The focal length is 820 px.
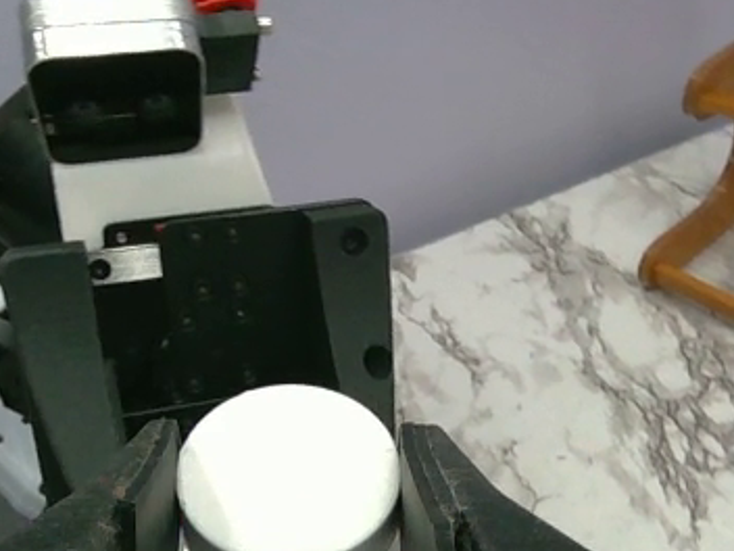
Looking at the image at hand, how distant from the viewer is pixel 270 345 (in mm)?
232

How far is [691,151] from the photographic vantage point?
817 millimetres

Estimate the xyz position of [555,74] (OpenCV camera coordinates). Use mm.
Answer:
(174, -185, 782)

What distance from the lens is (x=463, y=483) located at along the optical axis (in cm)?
10.8

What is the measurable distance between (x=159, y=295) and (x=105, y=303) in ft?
0.05

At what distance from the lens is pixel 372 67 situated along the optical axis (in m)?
0.71

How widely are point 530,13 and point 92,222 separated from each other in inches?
23.48

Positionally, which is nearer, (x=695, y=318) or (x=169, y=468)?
(x=169, y=468)

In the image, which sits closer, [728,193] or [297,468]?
[297,468]

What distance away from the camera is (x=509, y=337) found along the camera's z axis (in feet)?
2.22

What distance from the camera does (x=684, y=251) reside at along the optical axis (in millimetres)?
685

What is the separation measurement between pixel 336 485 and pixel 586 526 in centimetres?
44.5

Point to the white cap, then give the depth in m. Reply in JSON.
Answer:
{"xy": [290, 474], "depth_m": 0.135}

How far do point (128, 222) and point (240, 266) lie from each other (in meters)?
0.03

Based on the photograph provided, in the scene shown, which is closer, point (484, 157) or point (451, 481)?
point (451, 481)

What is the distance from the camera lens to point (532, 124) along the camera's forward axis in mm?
804

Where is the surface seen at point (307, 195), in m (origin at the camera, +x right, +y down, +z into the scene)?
(-0.055, -0.073, 0.758)

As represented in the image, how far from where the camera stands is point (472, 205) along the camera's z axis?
2.732 feet
